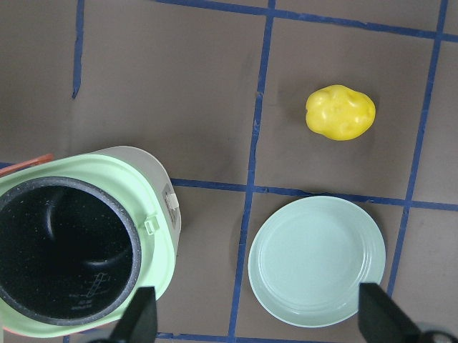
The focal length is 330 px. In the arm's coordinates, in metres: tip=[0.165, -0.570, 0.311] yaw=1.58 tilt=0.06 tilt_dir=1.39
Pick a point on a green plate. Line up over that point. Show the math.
Green plate: at (318, 246)
Where the gripper would land: (227, 189)
Gap right in the image ≈ 0.133 m
Gap up in the image ≈ -0.089 m
Image right, in the arm's axes = (cos(yaw), sin(yaw)) = (cos(1.58), sin(1.58)) = (-0.009, 1.000)
Image up, in the arm's axes = (-sin(yaw), cos(yaw)) = (-1.000, -0.009)
Move = gap right × image right + gap up × image up = 0.133 × (-0.009, 1.000) + (-0.089) × (-1.000, -0.009) = (0.088, 0.134) m
Target = tip + move = (0.165, -0.570) + (0.088, 0.134) = (0.253, -0.436) m
Length of the move = √(0.088² + 0.134²) = 0.160 m
Lined up to begin with (within 0.02 m)? 0.160 ≥ 0.02, so no
